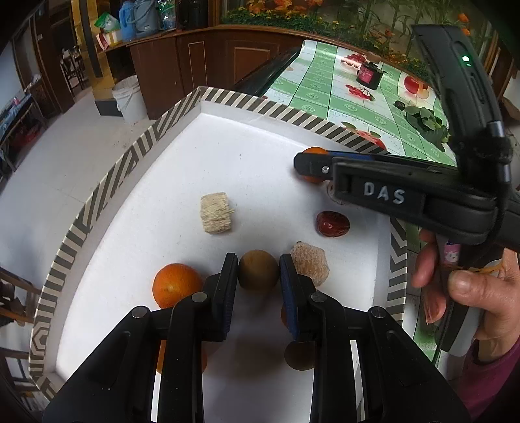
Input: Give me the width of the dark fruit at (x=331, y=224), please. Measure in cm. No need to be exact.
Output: About 2 cm
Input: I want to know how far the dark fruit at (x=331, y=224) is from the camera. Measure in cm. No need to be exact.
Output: About 14 cm
